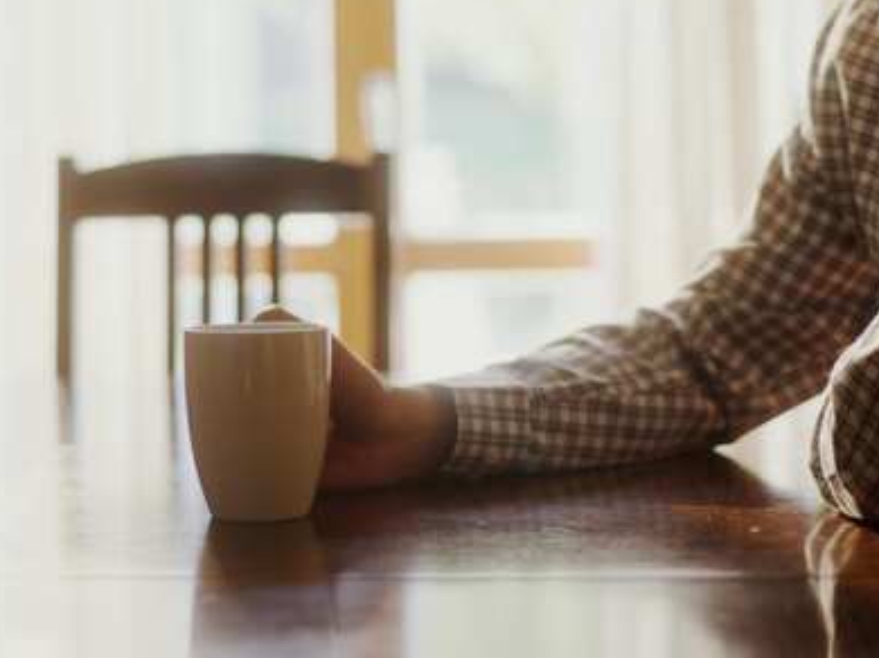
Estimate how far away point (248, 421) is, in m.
0.679
